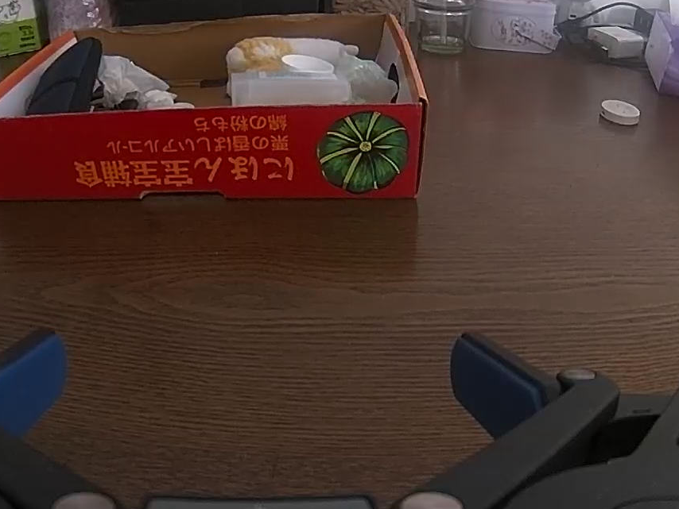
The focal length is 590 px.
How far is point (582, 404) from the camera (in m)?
0.07
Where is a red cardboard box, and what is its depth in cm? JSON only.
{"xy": [358, 151], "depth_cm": 38.0}
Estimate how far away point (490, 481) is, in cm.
6.0
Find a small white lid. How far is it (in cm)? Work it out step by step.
Location: (308, 65)
Edge pixels: (283, 62), (333, 66)
Size in pixels = sqrt((333 - 283)**2 + (66 - 62)**2) = 50 px
Actual size ~ 4.0 cm
Depth = focal length * actual size / size in pixels = 590 * 4.0 / 50 = 47.2 cm
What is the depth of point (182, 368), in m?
0.28
